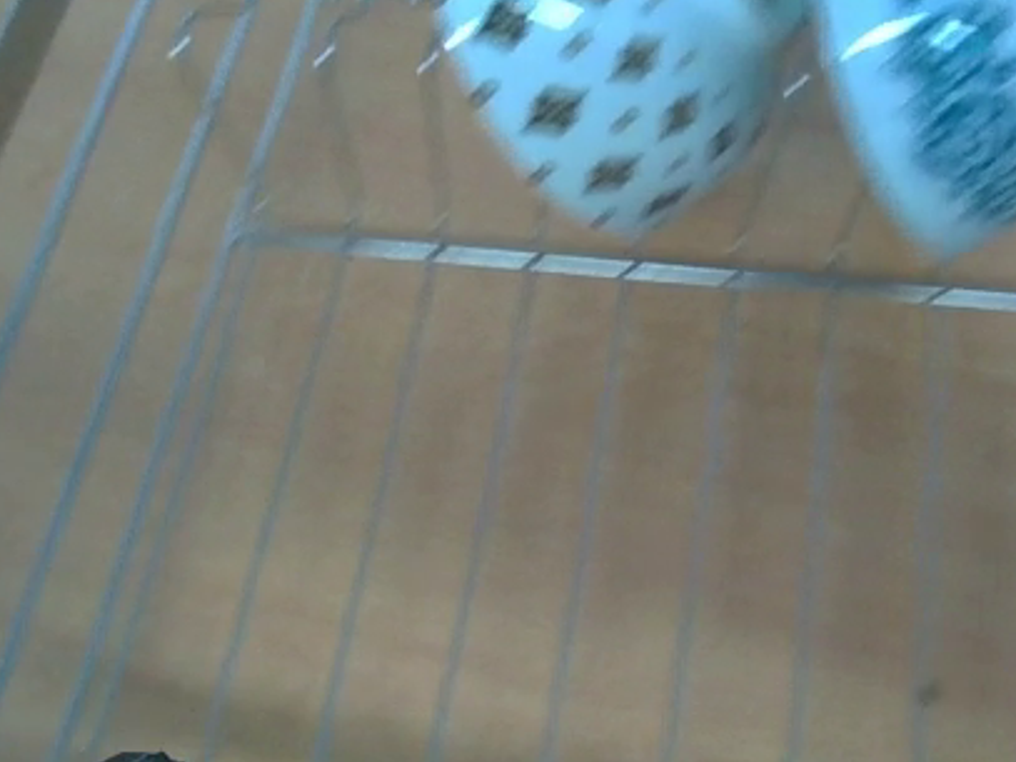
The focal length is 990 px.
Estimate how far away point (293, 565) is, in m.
0.299
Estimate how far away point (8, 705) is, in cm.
29.2
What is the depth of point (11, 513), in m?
0.315
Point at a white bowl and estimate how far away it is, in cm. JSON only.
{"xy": [620, 8], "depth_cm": 22.0}
